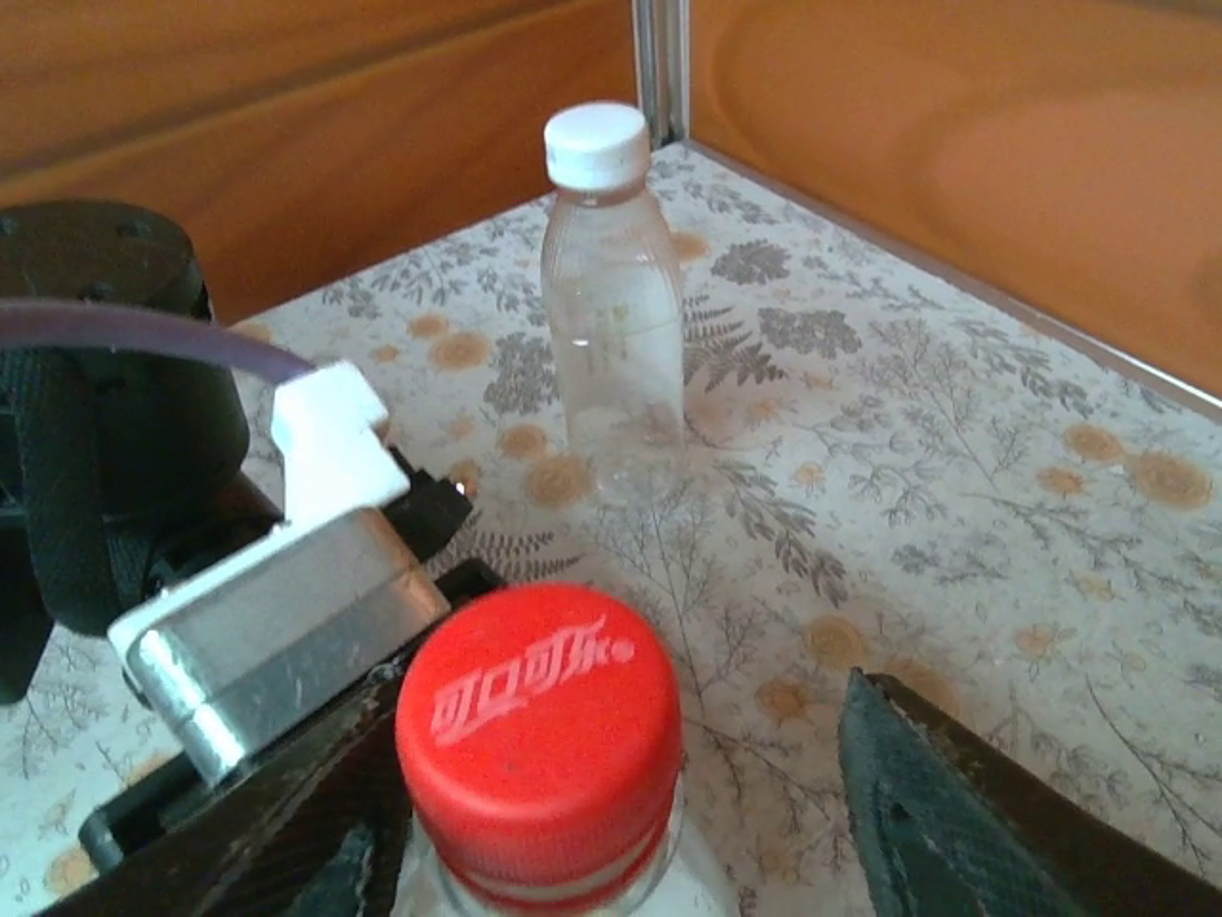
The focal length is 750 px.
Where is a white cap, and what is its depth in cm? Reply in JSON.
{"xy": [596, 142], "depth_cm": 27.3}
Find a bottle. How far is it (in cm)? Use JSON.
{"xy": [537, 717], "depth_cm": 7.7}
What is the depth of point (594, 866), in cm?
7.7
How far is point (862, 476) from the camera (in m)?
0.41
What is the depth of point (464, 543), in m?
0.40
